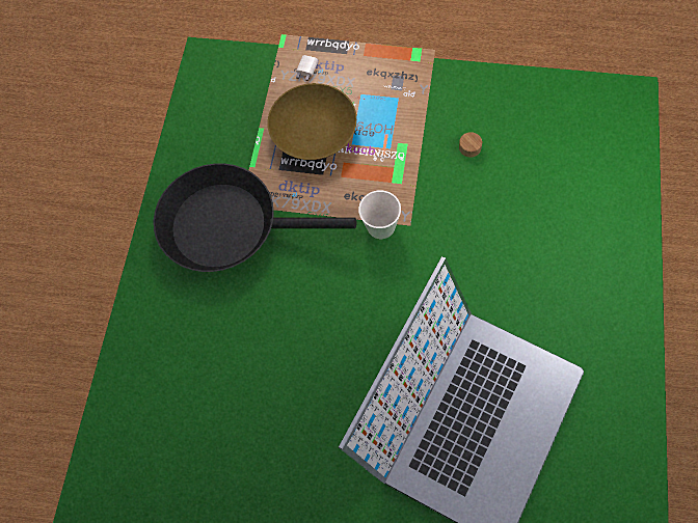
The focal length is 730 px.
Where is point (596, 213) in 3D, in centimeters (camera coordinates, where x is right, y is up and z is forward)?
(50.6, 9.9, 145.9)

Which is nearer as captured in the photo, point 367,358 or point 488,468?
point 488,468

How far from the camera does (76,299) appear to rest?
7.888 ft

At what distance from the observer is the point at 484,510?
1.25 metres

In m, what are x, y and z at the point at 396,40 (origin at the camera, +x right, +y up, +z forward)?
(0.177, 0.823, 2.709)

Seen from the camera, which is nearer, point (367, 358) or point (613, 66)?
point (367, 358)

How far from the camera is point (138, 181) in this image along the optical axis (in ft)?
8.39

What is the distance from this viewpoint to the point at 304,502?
1.29m

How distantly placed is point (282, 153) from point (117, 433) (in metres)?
0.65

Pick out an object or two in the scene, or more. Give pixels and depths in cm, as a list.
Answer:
- laptop (461, 411): 131.7 cm
- cup (380, 213): 148.7 cm
- pan (221, 218): 151.1 cm
- bowl (312, 121): 158.5 cm

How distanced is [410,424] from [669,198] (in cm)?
153.8

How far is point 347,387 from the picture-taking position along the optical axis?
1.36m

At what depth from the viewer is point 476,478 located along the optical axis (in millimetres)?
1270

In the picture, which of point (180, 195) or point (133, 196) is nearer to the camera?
point (180, 195)

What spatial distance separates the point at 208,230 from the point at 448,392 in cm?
58.4

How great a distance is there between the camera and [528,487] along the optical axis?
4.127 ft

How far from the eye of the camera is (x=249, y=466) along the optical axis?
1.32 meters

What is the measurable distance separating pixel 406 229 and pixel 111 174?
57.51 inches
